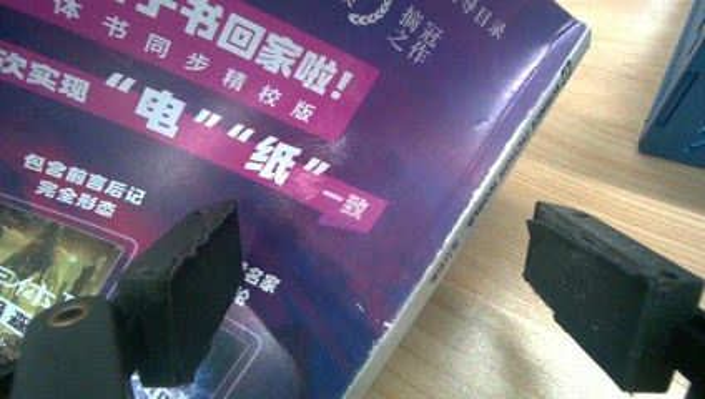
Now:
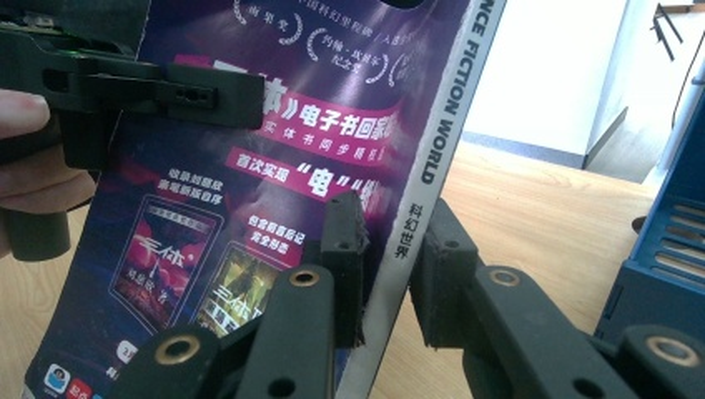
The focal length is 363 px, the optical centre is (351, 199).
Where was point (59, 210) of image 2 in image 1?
out of view
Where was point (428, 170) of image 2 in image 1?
moved
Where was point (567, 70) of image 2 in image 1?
out of view
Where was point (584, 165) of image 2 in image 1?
out of view
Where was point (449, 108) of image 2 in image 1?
moved
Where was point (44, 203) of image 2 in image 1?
out of view
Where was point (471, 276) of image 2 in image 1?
on the gripper
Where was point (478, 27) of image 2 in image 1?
moved
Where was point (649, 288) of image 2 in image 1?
out of view
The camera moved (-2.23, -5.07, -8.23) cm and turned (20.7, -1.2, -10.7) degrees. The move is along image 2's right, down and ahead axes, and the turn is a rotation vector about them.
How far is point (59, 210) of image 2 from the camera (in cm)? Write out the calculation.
In image 1: out of view, so can't triangulate
Depth by eye ≈ 18.6 cm
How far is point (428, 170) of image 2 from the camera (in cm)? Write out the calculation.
In image 1: it moved, so can't triangulate
Depth by eye ≈ 7.6 cm
